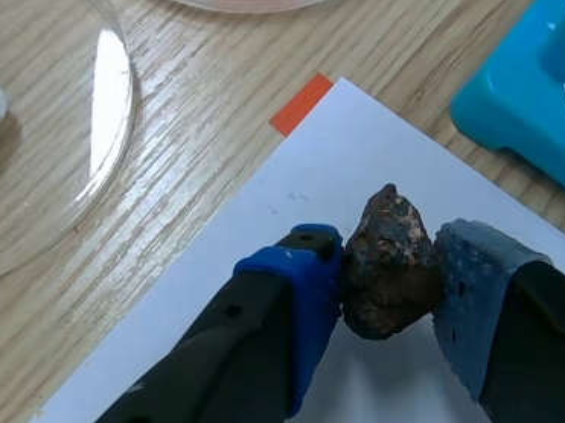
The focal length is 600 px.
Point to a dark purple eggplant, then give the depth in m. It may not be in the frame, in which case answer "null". null
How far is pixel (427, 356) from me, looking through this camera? 0.121 meters
